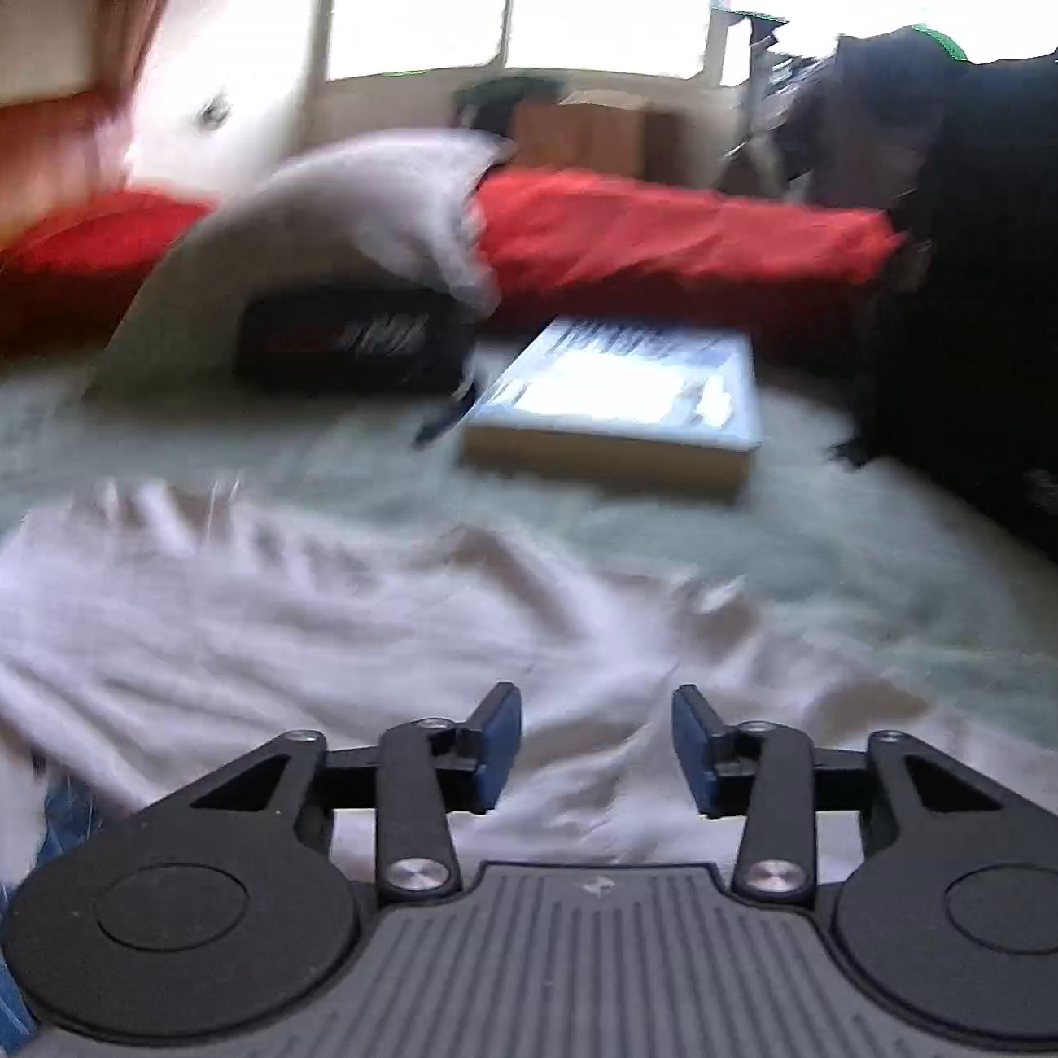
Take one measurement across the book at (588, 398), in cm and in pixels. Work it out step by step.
Physical span ≈ 18.6 cm
Edge pixels: (488, 388), (757, 415)
Span in the image = √((757 - 488)² + (415 - 388)²) = 270 px
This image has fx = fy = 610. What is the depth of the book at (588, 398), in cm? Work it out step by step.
Depth = focal length · physical span / span in the image = 610 · 18.6 / 270 = 42.0 cm
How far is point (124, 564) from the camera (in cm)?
24.5
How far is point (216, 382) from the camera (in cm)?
46.3
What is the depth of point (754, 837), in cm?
6.5
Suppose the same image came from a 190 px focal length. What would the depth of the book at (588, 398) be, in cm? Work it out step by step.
Depth = focal length · physical span / span in the image = 190 · 18.6 / 270 = 13.1 cm
